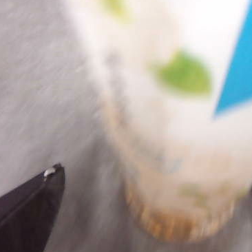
### how to center the jaws on the bottle near (183,103)? left or right, up or down, how much
Jog 0.3 cm right and 4.5 cm up.

### how far away is the bottle near (183,103) from the camera in this shot
The bottle near (183,103) sits about 7.0 cm away.

